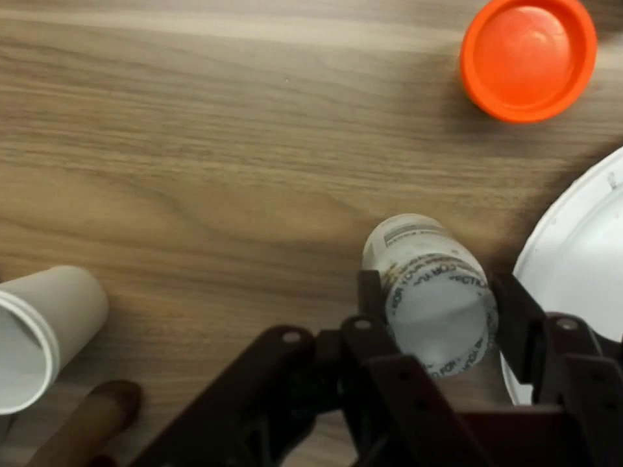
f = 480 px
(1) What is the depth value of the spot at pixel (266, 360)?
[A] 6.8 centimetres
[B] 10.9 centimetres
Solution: B
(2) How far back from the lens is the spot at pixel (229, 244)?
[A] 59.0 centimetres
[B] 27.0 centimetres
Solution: B
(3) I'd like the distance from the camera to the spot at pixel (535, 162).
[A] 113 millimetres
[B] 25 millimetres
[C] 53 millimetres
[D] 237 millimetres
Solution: D
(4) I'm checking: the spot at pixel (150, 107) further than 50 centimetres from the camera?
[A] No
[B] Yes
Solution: A
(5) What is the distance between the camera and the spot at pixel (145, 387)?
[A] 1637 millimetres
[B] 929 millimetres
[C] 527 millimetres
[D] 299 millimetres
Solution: D
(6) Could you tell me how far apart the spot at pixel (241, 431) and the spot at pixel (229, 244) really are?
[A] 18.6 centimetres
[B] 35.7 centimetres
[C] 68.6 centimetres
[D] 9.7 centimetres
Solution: A
